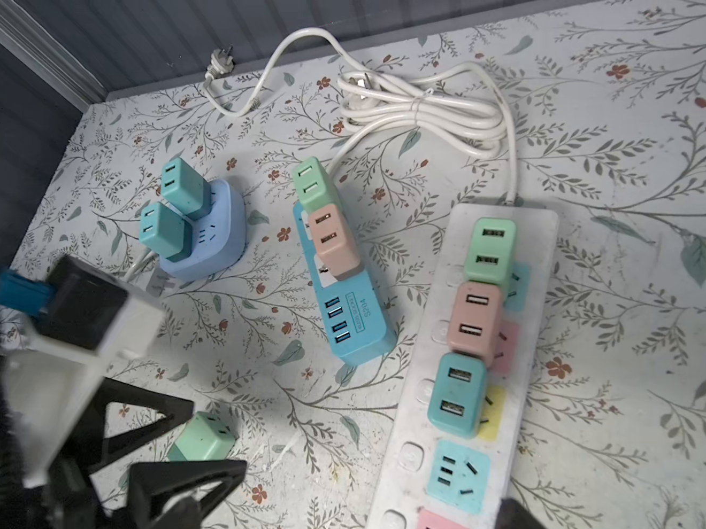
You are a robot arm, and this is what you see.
If a tracker's offset is estimated x minus true x (rightward positive), and it put the estimate on the rounded blue socket block at (218,230) when the truth was the blue power strip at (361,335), is the offset negative or positive?
Answer: negative
If a robot asked for the item further left, in the camera's view, chose wrongly, which did it take, the blue power strip or the rounded blue socket block at (218,230)?
Answer: the blue power strip
If y grows downward from the top of the photo, does the pink socket at (475,321) have a smaller y than the teal socket at (453,410)?
Answer: yes
